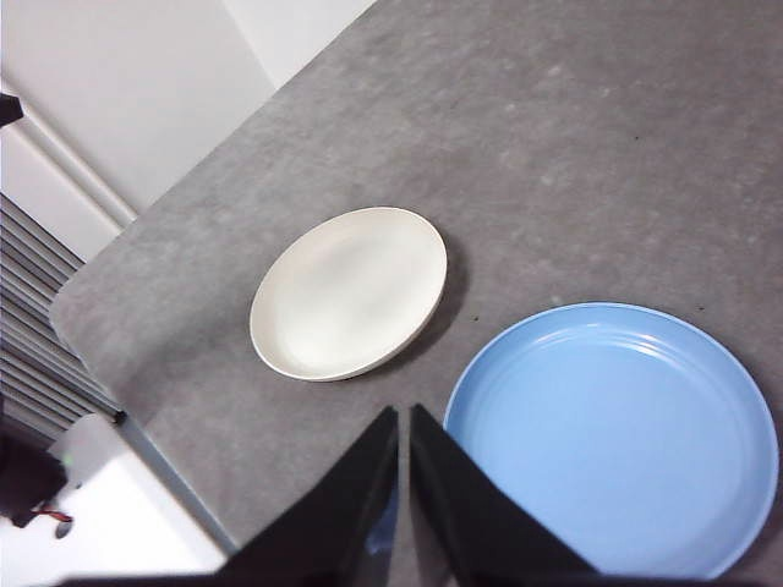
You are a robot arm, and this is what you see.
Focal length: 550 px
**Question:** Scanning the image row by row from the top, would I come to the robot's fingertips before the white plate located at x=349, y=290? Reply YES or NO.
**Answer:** NO

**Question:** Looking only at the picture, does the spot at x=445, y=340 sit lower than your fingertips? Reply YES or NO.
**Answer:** NO

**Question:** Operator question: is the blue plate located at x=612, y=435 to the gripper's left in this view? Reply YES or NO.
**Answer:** NO

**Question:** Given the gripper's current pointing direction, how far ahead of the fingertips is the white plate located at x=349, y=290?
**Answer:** 39.7 cm

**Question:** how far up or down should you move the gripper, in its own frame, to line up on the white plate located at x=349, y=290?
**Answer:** down 12.1 cm

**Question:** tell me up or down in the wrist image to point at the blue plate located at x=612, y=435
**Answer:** down

